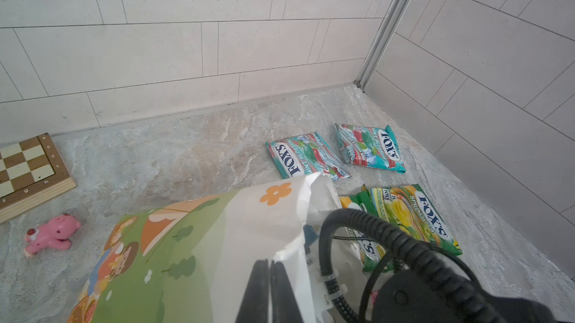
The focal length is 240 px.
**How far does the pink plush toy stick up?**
3.6 cm

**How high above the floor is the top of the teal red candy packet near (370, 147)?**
4.1 cm

